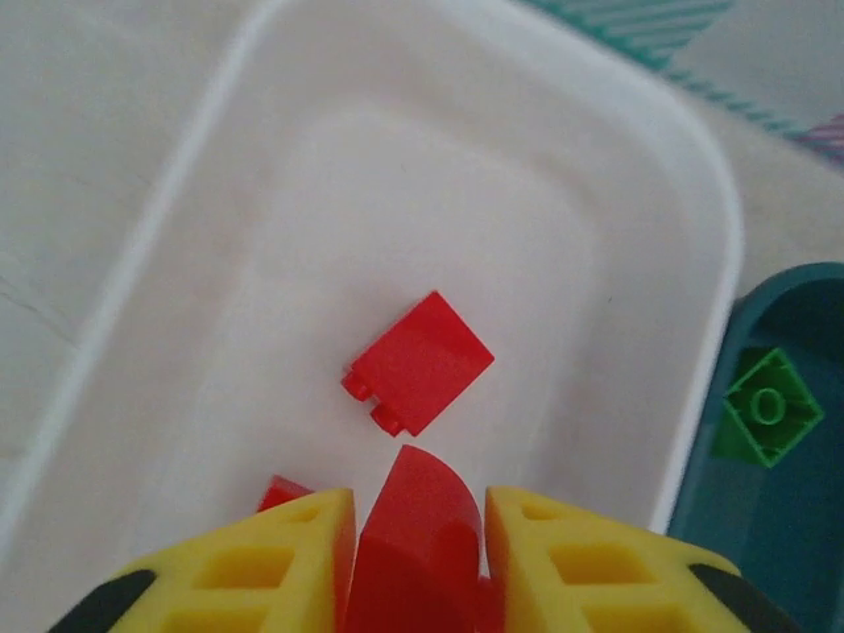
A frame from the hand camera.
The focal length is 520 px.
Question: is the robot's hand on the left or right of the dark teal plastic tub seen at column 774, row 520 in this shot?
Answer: Left

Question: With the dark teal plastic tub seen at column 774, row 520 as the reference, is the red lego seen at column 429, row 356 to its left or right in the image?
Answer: Left

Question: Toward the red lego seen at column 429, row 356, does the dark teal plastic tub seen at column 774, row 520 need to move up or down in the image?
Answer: Up

